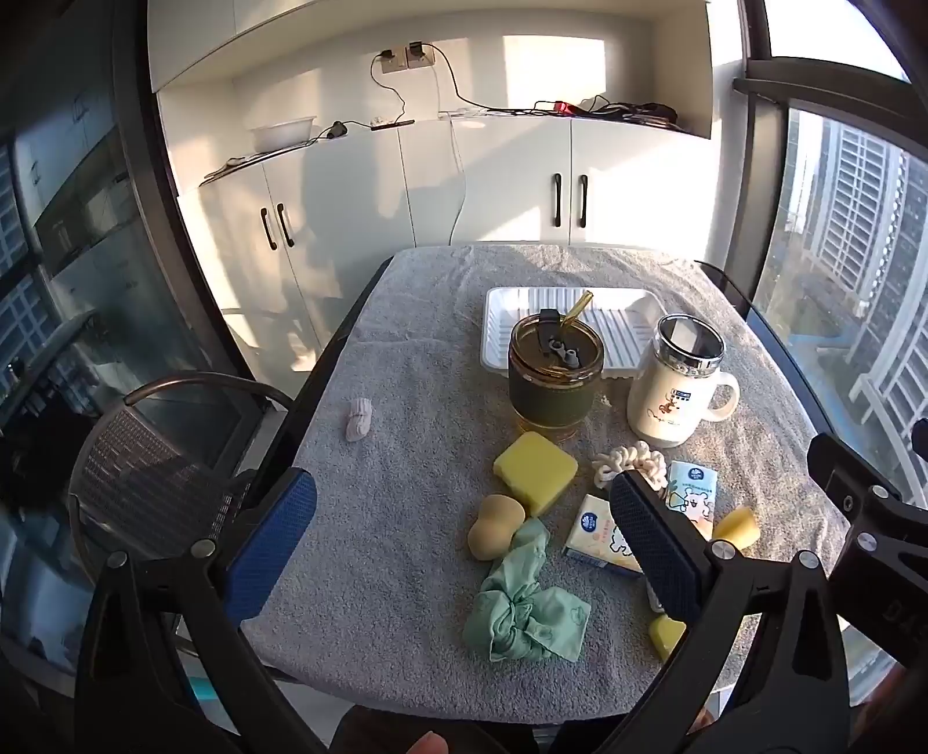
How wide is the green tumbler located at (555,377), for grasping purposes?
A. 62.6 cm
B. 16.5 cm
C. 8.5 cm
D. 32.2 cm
C

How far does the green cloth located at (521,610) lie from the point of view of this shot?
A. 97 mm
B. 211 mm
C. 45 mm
B

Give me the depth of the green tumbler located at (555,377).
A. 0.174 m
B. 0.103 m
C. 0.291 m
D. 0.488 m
C

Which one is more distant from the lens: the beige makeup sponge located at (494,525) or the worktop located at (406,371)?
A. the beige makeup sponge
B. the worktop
B

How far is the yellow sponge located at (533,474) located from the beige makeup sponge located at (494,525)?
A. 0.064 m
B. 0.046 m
A

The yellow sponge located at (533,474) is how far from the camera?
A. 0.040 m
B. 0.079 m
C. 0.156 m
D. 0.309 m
D

